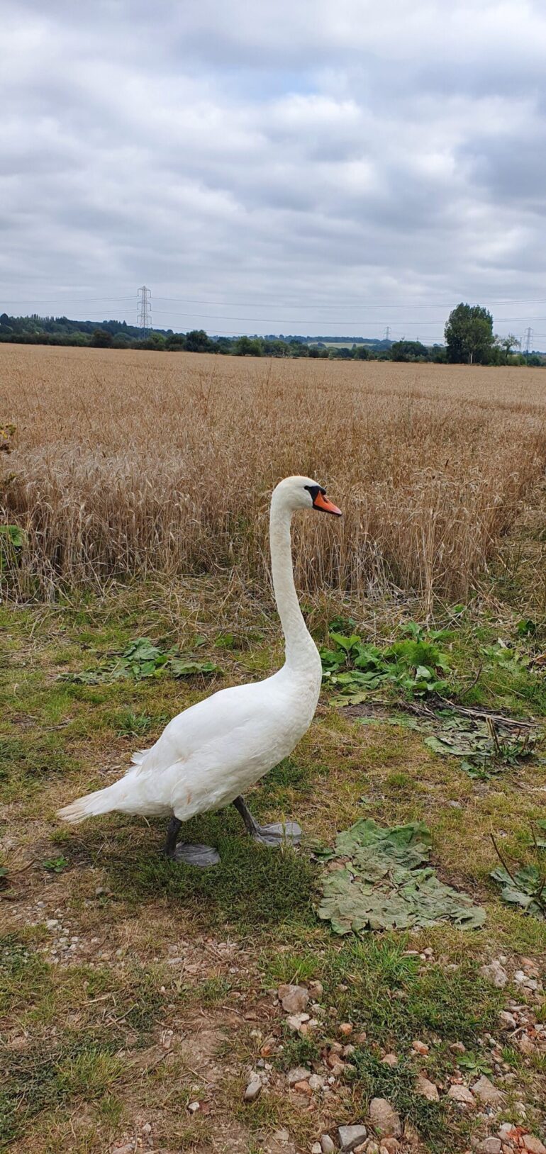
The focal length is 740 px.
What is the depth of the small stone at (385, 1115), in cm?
228.1
